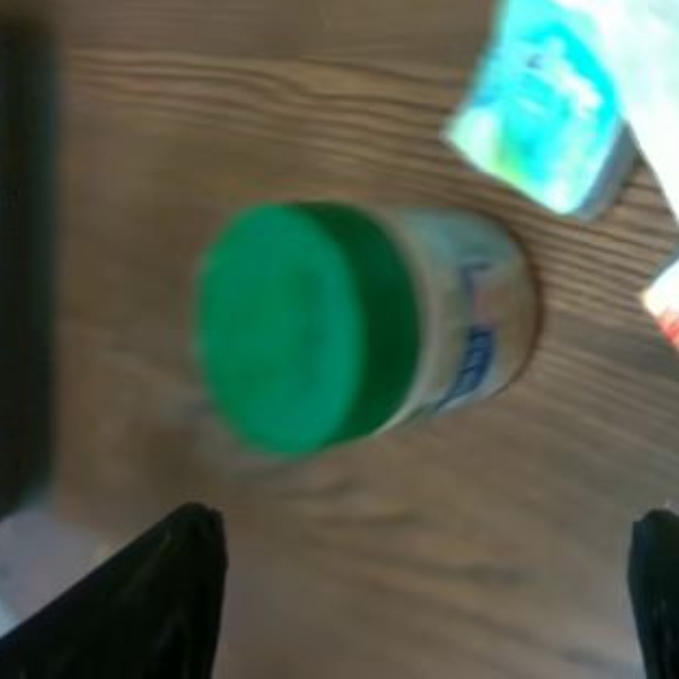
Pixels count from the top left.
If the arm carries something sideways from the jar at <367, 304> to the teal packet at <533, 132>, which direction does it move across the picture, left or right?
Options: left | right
right
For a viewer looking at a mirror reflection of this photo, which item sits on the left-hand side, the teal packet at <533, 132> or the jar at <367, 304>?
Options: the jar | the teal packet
the teal packet
